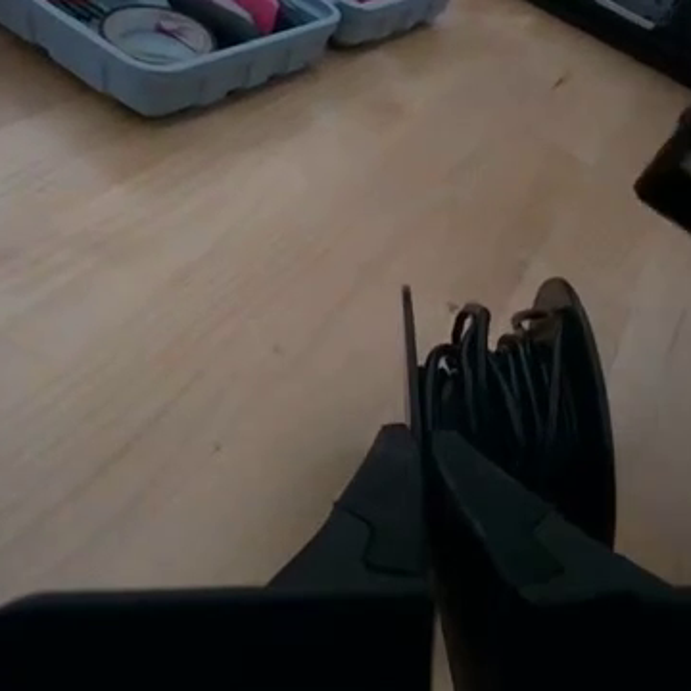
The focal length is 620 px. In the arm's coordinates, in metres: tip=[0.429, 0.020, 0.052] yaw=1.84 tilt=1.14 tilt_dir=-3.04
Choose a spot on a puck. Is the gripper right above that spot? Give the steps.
Puck: pixel (542, 432)
Spot straight below the gripper: (337, 578)
Error right in the image ~ 0.025 m
Error up in the image ~ 0.012 m
Image right, in the arm's axes = (cos(yaw), sin(yaw)) = (cos(1.84), sin(1.84)) = (-0.266, 0.964)
Image up, in the arm's axes = (-sin(yaw), cos(yaw)) = (-0.964, -0.266)
Move = error right * image right + error up * image up = 0.025 * (-0.266, 0.964) + 0.012 * (-0.964, -0.266) = (-0.018, 0.021) m
Goal = tip + move = (0.429, 0.020) + (-0.018, 0.021) = (0.411, 0.041) m
Distance to move = sqrt((-0.018)**2 + 0.021**2) = 0.028 m
Lined up (within 0.02 m)? 0.028 >= 0.02, so no
